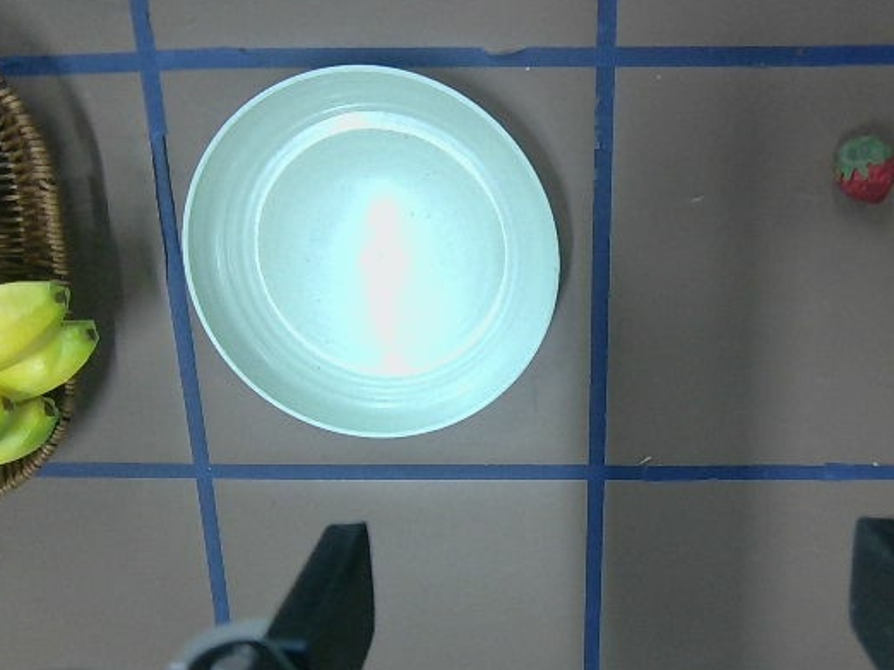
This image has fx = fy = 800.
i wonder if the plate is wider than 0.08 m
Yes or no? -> yes
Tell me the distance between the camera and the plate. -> 0.437 m
